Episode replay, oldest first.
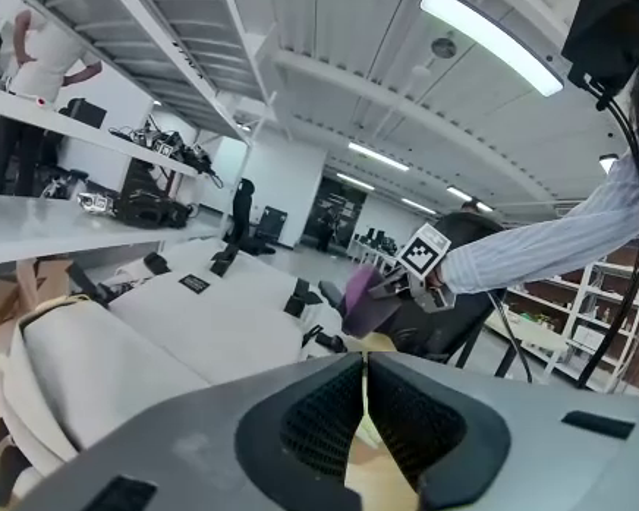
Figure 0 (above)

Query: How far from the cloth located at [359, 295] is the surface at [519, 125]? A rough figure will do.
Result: 3.0 meters
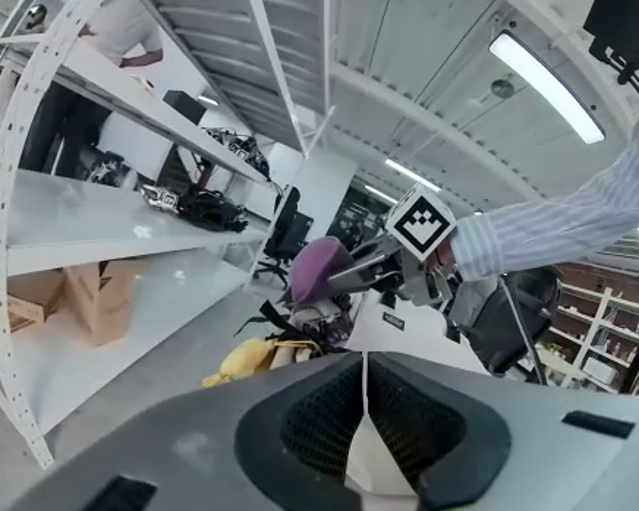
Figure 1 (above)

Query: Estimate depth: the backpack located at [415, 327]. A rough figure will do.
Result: 0.4 meters
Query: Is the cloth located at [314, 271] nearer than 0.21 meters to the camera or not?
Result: No
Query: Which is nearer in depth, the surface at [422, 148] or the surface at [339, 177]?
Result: The surface at [422, 148]
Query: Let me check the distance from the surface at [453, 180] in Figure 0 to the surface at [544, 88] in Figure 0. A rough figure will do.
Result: 3.3 meters
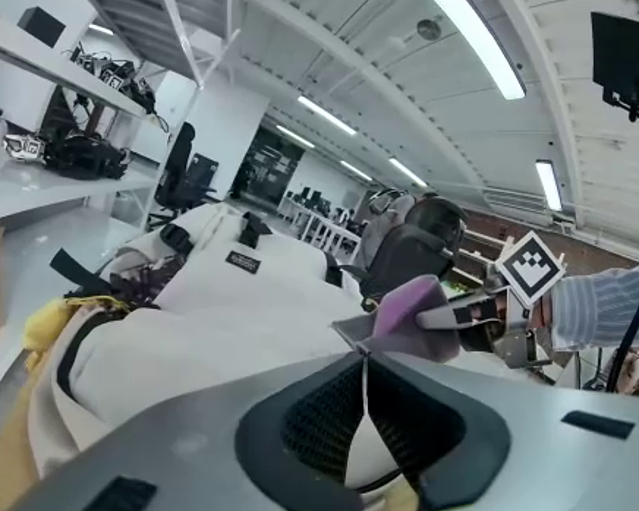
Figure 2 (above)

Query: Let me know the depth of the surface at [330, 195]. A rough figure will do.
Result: 4.9 meters
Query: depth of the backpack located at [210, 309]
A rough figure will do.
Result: 0.2 meters
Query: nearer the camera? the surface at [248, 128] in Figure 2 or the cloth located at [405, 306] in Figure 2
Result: The cloth located at [405, 306] in Figure 2
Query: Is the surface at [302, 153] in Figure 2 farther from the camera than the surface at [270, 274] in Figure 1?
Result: Yes
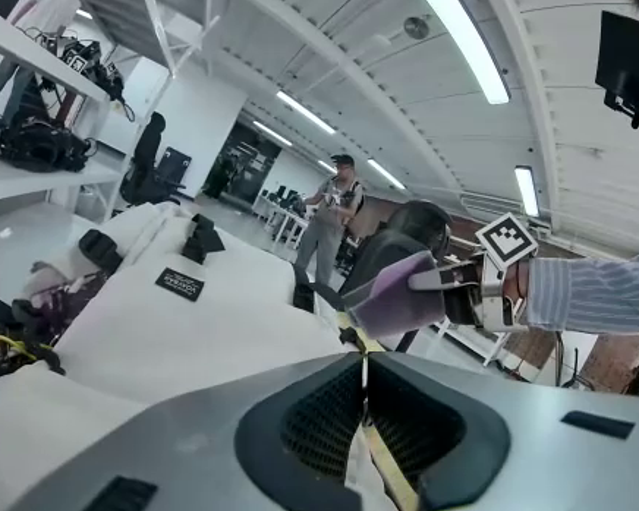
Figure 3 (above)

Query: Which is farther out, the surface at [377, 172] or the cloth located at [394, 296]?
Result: The surface at [377, 172]
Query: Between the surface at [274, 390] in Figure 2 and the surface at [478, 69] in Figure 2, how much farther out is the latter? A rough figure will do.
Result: 1.3 meters
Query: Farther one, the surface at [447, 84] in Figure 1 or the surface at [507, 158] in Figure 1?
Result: The surface at [507, 158] in Figure 1
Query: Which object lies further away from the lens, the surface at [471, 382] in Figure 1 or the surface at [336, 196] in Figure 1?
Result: The surface at [336, 196] in Figure 1
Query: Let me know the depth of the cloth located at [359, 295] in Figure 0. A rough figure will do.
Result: 0.5 meters
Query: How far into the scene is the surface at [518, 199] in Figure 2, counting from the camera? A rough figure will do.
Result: 2.9 meters
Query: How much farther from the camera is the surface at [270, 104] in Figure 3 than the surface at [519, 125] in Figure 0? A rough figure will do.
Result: 2.6 meters
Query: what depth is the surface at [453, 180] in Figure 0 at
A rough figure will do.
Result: 3.9 meters
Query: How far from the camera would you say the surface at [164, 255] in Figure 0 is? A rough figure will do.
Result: 0.4 meters
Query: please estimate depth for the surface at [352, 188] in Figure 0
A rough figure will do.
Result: 4.9 meters
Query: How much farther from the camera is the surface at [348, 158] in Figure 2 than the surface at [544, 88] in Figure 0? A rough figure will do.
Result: 3.7 meters
